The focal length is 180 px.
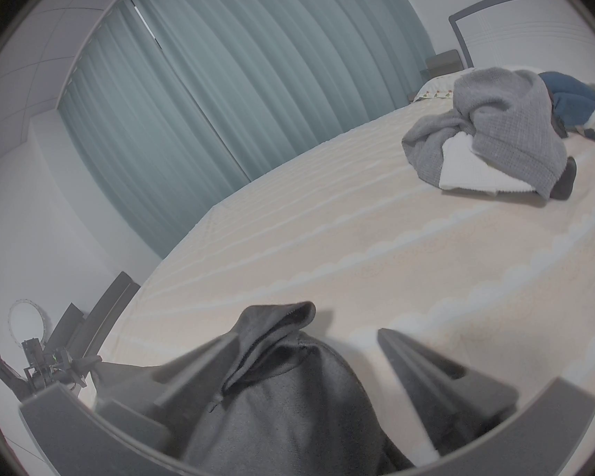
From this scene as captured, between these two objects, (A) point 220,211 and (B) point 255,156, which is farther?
(B) point 255,156

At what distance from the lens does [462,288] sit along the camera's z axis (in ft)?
0.300

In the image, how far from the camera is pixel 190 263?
47.7 cm

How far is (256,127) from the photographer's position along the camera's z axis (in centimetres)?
113.5

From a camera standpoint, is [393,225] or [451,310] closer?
[451,310]

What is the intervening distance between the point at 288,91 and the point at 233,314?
4.295 feet

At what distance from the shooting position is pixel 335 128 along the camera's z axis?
43.43 inches

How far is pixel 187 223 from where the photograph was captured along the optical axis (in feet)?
5.590

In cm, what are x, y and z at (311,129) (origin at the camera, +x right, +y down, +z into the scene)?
(8.9, -73.9, 111.8)

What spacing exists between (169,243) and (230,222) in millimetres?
1901

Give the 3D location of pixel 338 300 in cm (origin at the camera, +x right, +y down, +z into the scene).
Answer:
(3.4, 5.2, 14.3)

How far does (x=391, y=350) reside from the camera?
0.255ft

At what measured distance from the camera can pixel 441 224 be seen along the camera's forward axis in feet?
0.456

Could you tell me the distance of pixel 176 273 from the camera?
49.0cm

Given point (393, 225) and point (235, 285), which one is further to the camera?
point (235, 285)

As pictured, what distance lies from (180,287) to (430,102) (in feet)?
3.773

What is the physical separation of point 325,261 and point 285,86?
128.0 cm

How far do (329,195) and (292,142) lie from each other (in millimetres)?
1049

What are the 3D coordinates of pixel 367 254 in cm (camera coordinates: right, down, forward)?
(6.7, 1.6, 16.4)

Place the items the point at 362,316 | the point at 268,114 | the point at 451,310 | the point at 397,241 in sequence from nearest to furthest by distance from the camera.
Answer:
the point at 451,310 → the point at 362,316 → the point at 397,241 → the point at 268,114

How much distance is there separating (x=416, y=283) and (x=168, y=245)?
2.462 metres

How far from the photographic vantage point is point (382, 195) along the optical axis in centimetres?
22.5

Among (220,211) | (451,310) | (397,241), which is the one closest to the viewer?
(451,310)
